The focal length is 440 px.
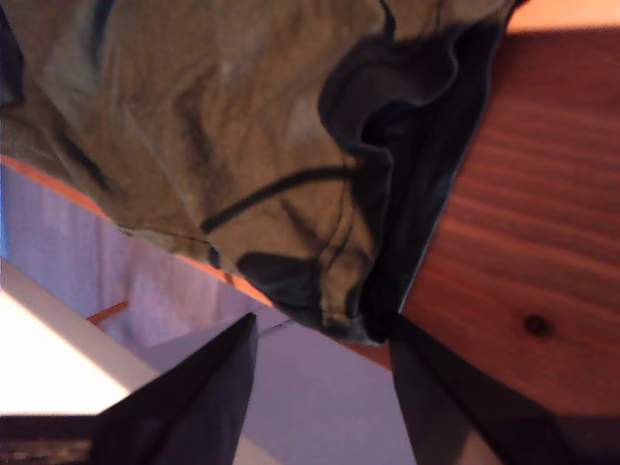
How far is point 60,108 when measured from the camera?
0.208 metres

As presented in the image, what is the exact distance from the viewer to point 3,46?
0.228 metres

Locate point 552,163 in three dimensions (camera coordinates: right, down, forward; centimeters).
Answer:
(5.5, -1.6, 10.3)

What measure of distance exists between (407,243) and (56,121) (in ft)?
0.603

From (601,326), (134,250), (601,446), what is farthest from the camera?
(134,250)

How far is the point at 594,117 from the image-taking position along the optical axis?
97 mm

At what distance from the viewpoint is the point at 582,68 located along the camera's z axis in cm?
9.6

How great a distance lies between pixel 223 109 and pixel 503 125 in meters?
0.092

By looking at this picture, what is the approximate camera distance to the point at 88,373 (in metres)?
0.241

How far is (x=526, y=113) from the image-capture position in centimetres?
10.4

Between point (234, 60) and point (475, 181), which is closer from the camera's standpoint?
point (475, 181)

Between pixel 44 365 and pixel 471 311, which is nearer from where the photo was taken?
pixel 471 311

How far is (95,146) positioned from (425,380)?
0.177 meters

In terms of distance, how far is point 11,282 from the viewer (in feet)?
0.969

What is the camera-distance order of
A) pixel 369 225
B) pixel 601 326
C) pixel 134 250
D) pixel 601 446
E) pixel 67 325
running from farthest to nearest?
pixel 134 250, pixel 67 325, pixel 369 225, pixel 601 326, pixel 601 446

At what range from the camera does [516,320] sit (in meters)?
0.115

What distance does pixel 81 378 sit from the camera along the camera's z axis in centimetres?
24.5

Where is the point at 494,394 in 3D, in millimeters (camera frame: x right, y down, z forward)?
(34, 31, 85)

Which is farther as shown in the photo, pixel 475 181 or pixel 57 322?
pixel 57 322

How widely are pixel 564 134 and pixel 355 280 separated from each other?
0.064 m

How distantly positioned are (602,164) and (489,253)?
32 mm

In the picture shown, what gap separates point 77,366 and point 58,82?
0.494 feet

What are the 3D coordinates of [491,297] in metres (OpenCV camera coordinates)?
(0.047, 0.017, 0.118)
